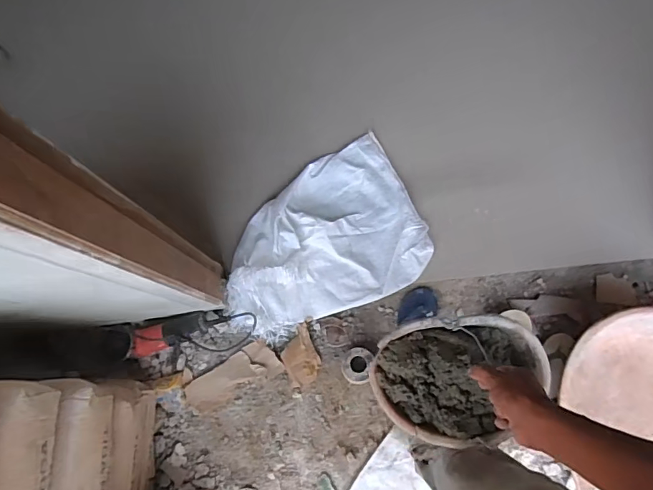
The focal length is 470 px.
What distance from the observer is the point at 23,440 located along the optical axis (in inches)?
27.68

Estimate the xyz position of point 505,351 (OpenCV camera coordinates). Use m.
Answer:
(0.343, 0.204, 0.894)

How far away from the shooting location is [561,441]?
0.483m

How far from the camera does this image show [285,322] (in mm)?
1214

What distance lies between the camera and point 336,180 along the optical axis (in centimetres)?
128.0

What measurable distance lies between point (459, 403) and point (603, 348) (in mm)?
580

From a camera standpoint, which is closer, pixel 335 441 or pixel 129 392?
pixel 129 392

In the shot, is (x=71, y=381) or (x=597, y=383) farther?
(x=597, y=383)

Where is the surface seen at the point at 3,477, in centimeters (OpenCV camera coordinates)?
(-46.4, 33.4, 67.0)

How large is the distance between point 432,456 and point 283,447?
373 mm

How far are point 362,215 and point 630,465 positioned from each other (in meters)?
0.921

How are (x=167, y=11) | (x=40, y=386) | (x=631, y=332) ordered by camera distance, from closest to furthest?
1. (x=40, y=386)
2. (x=631, y=332)
3. (x=167, y=11)

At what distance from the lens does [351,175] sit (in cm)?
127.9

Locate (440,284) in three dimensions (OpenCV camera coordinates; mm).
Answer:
(308, 107, 1258)

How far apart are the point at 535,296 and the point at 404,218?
0.414 metres

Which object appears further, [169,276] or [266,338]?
[266,338]

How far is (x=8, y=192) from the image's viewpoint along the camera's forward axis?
0.387 m

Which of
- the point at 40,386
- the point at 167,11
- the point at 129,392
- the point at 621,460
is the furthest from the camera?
the point at 167,11

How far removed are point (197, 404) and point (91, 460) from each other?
1.204ft

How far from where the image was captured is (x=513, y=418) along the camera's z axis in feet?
1.751

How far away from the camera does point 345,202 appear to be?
4.213 feet

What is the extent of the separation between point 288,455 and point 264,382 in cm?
18.5

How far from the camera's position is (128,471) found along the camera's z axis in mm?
958
